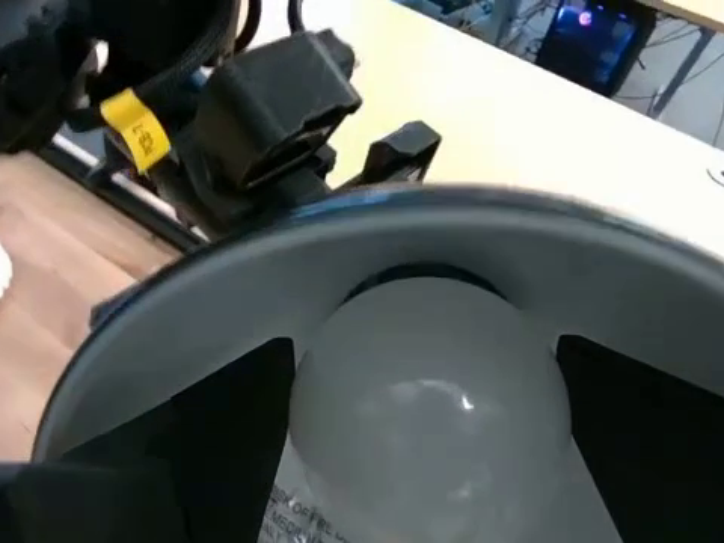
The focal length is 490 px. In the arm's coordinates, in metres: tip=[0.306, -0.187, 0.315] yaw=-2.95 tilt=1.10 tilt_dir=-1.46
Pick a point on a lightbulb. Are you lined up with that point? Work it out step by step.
Lightbulb: pixel (420, 408)
Where the gripper would land, going straight down: below the image
Error right in the image ≈ -0.005 m
Error up in the image ≈ -0.017 m (measured in the arm's xy plane; from this camera angle, the point appears above the landing spot)
Image right, in the arm's axes = (cos(yaw), sin(yaw)) = (cos(-2.95), sin(-2.95)) = (-0.982, -0.190)
Image up, in the arm's axes = (-sin(yaw), cos(yaw)) = (0.190, -0.982)
Move = error right × image right + error up × image up = -0.005 × (-0.982, -0.190) + (-0.017) × (0.190, -0.982) = (0.002, 0.018) m
Target = tip + move = (0.306, -0.187) + (0.002, 0.018) = (0.308, -0.169) m
Distance to move = √(0.002² + 0.018²) = 0.018 m
Lined up (within 0.02 m)? 0.018 < 0.02, so yes
